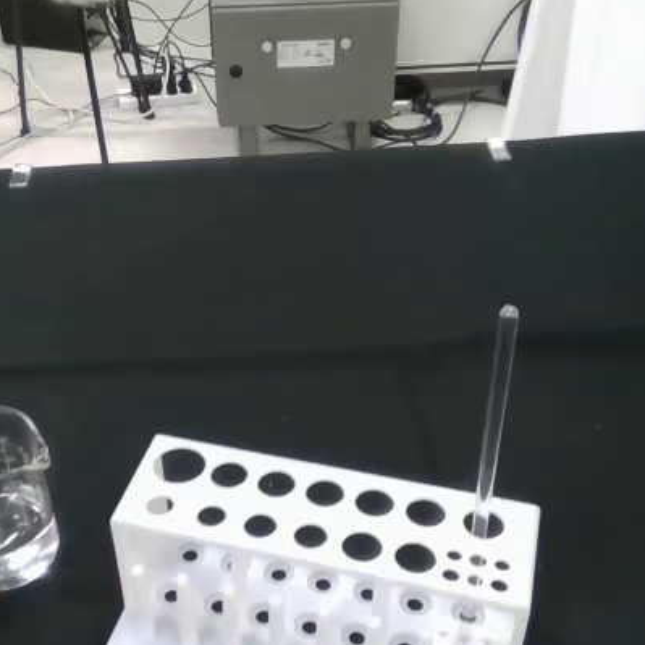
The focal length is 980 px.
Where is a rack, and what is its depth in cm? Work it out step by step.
Location: (320, 605)
Opposite edges: (116, 553), (526, 630)
Span in the image = sqrt((526 - 116)^2 + (630 - 553)^2) = 417 px
Real span ≈ 22.7 cm
Depth = focal length * real span / span in the image = 980 * 22.7 / 417 = 53.3 cm
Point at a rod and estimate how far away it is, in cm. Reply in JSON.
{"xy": [493, 419], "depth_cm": 46.0}
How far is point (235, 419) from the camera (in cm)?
73.1
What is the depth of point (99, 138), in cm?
244.4
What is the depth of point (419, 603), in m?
0.537
